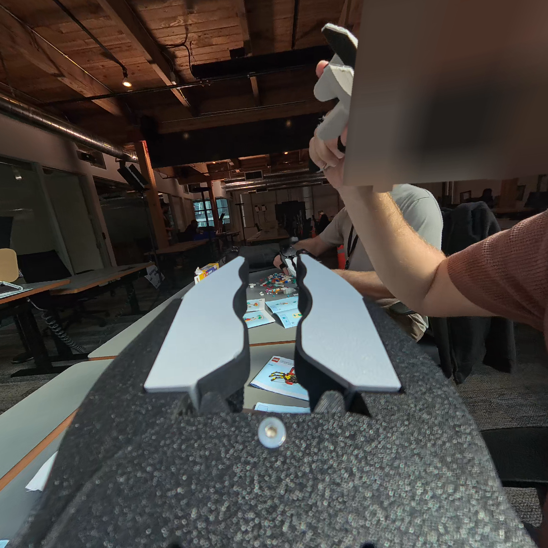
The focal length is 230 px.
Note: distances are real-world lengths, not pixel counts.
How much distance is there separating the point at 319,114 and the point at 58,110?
484.3 centimetres

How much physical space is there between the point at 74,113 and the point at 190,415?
6.50 meters

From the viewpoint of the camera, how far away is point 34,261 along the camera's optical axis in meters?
2.67

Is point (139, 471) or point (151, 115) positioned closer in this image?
point (139, 471)

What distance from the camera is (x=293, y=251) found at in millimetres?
1067

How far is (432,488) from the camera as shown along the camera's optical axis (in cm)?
4.2

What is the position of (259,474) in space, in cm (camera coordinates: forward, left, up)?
(4.3, 0.3, -3.8)

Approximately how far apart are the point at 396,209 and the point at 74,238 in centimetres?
589.8

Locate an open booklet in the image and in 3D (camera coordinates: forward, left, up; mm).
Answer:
[283,311], at (754, -30, -123)

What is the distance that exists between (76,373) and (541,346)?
252.0 cm

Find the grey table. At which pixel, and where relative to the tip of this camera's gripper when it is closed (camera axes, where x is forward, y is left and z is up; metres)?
(264,336), offset (0.496, 0.027, -0.184)

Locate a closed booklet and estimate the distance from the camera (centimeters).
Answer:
[277,378], 46.4 centimeters

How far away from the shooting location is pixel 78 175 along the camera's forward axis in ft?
15.55

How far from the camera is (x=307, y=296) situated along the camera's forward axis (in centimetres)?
9.6

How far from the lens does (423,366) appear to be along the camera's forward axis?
6.8 centimetres

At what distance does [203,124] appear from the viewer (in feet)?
14.88

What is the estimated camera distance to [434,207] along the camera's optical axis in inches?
29.09

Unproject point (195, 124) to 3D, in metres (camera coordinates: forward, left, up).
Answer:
(4.539, 1.547, 2.950)

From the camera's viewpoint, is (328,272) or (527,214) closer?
(328,272)

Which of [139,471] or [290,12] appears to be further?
[290,12]
